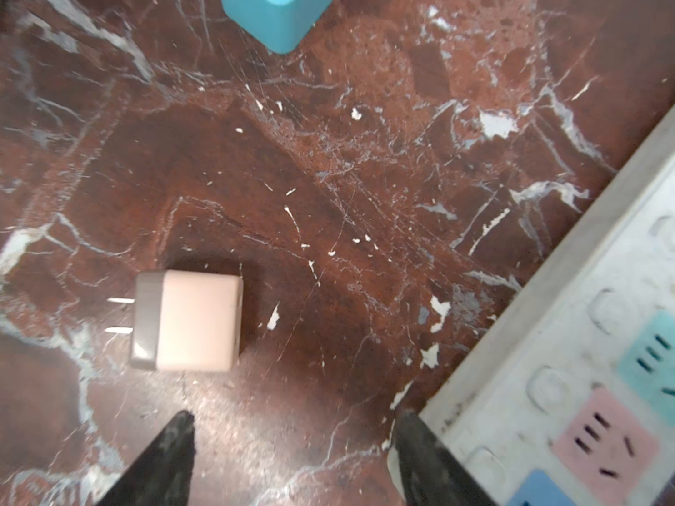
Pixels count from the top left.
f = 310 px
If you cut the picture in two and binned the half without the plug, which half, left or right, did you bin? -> right
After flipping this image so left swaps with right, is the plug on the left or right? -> right
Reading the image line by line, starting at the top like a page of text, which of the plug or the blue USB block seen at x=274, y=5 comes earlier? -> the blue USB block
